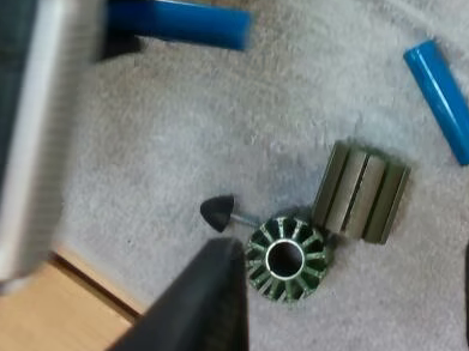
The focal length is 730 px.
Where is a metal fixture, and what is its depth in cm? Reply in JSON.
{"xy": [356, 205], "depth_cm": 34.3}
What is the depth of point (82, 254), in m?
0.397
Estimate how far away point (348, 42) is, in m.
0.385
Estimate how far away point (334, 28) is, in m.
0.387
